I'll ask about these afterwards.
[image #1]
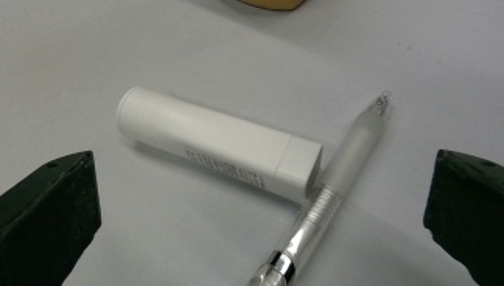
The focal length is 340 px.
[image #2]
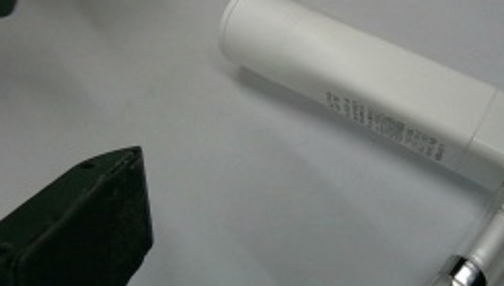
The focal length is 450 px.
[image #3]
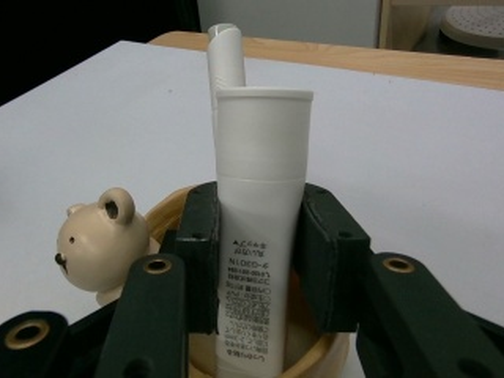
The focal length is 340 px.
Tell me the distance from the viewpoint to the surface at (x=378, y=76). 32.3cm
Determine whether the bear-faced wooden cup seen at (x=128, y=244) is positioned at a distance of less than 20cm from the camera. yes
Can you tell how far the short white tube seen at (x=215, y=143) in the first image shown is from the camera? 13.0cm
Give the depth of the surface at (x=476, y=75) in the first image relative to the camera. 15.3cm
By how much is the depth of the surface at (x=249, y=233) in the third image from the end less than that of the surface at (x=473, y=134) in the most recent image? 11.6cm
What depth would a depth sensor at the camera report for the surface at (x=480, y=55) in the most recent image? 154.9cm
